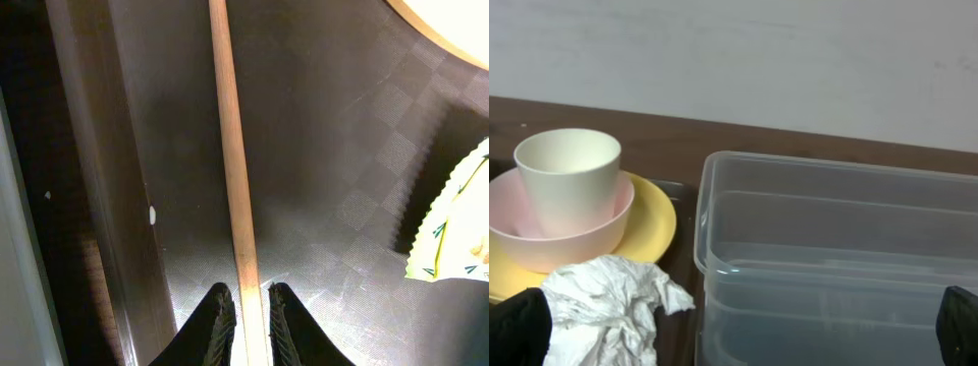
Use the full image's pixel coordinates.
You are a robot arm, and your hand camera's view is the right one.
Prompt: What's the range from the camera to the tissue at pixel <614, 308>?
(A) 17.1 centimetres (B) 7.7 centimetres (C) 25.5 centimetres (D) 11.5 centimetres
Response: C

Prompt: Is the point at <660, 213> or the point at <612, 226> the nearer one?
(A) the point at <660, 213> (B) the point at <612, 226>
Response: B

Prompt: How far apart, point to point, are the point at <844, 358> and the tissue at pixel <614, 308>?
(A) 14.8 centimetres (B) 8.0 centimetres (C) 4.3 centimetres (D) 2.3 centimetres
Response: A

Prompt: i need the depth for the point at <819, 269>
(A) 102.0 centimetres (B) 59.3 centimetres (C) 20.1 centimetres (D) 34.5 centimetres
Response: D

